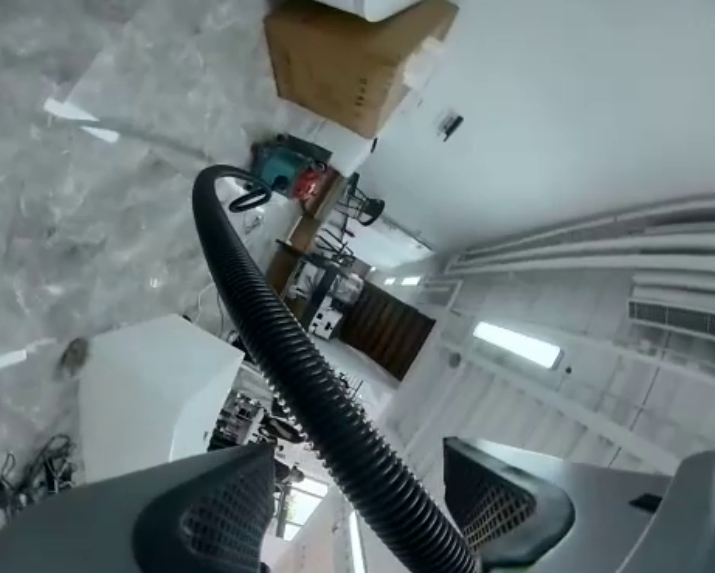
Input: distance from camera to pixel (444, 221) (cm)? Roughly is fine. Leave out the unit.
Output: 358
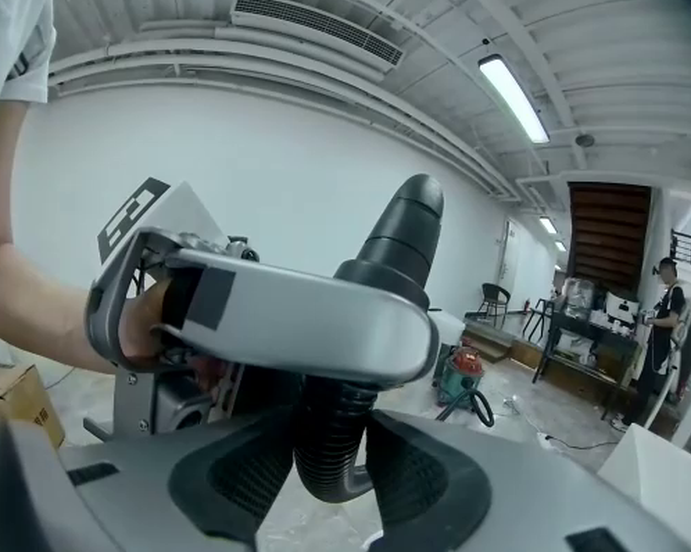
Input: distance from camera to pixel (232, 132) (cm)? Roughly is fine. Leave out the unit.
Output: 155
